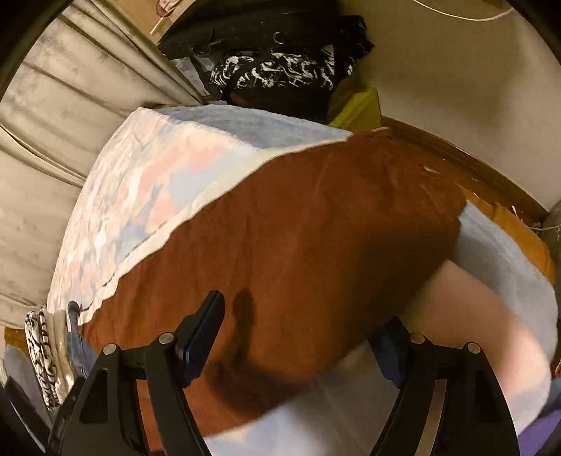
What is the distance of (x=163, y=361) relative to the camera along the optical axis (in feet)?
0.185
